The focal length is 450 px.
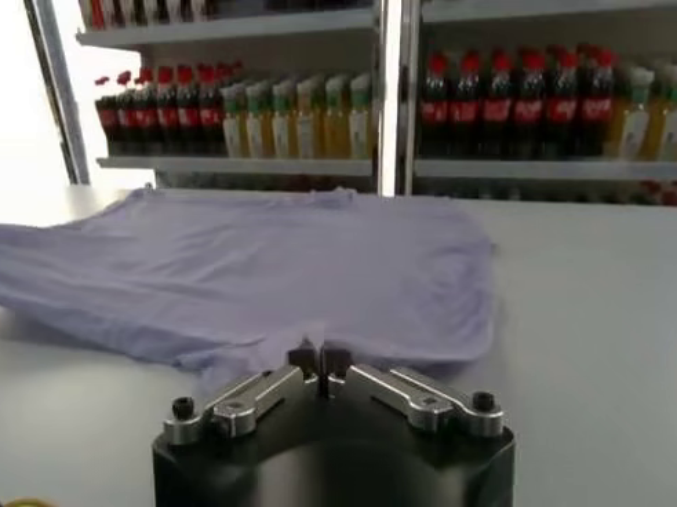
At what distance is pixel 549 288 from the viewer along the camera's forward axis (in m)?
0.49

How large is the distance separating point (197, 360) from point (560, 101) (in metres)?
0.88

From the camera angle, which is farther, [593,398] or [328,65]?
[328,65]

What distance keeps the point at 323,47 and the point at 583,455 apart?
1.07 m

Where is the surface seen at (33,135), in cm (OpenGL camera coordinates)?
(-150.6, 58.2, -211.6)

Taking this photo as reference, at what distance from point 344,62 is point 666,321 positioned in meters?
0.94

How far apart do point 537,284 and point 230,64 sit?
1.00 meters

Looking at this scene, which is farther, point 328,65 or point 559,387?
point 328,65

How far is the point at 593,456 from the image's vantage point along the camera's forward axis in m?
0.29

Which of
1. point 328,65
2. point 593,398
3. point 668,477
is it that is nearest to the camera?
point 668,477

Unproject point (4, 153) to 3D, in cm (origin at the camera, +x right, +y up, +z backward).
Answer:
(-171.7, 51.4, -219.0)

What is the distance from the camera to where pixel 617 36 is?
0.99 metres

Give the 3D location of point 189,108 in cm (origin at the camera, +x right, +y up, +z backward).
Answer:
(-38.3, 37.2, -113.3)

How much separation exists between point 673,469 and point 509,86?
828 mm

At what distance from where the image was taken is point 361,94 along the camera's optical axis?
1.02 m

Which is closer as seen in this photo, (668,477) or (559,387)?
(668,477)

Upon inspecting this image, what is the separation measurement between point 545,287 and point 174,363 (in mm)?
383

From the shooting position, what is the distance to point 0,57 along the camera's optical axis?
6.533 ft

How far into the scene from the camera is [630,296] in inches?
18.55

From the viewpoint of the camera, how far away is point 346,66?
114.5 centimetres

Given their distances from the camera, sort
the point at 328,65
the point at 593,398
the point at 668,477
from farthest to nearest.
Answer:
the point at 328,65 > the point at 593,398 > the point at 668,477

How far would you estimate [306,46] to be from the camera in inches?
44.78

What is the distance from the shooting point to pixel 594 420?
318 millimetres
